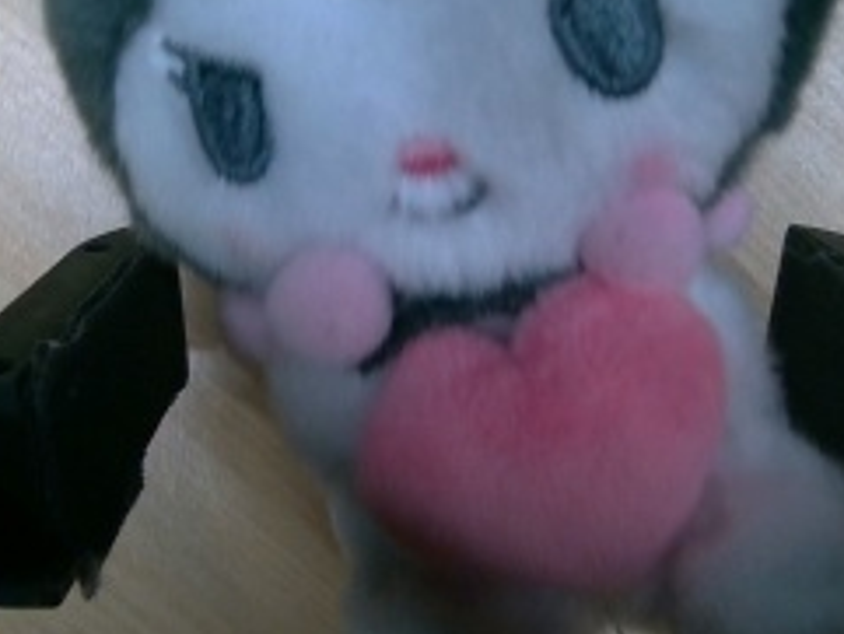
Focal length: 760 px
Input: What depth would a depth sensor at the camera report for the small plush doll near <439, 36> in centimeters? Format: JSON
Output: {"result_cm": 5.1}
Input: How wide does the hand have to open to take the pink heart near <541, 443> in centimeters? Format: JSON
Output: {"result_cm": 2.3}
